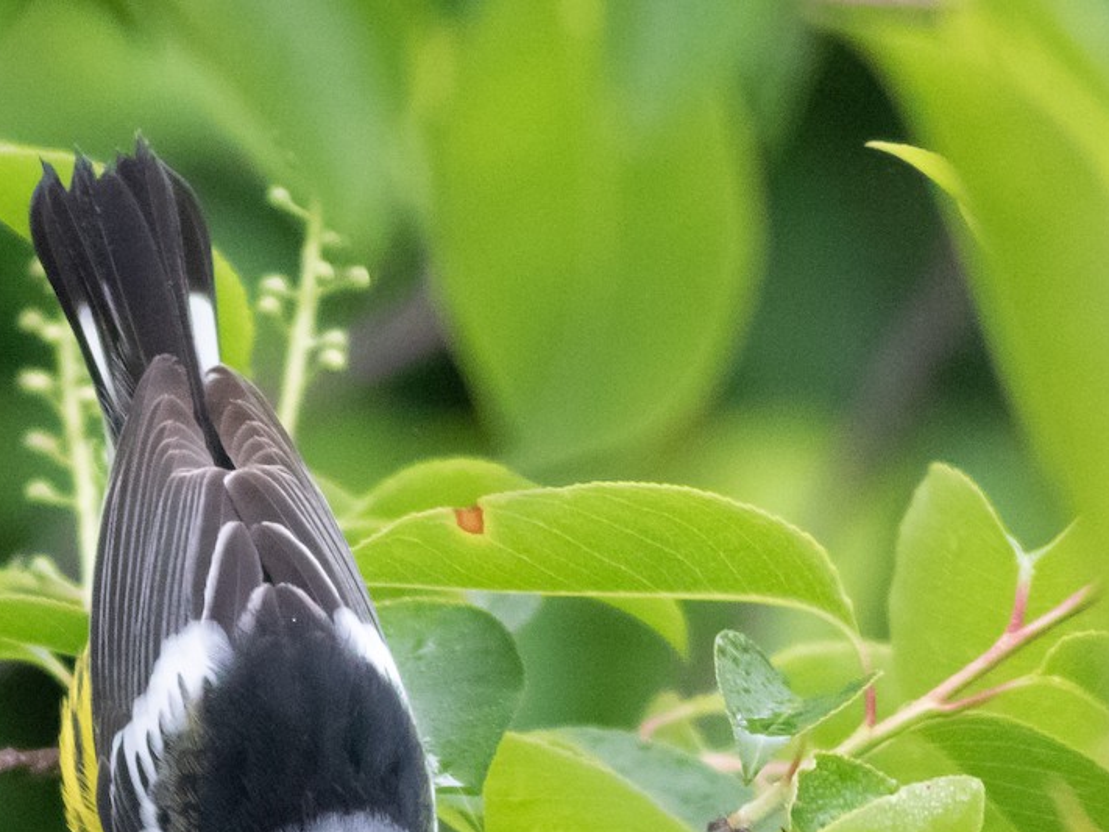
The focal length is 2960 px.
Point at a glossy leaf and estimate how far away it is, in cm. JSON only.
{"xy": [610, 547], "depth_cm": 34.1}
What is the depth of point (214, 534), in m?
0.45
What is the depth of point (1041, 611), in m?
0.35
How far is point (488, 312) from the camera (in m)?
0.31
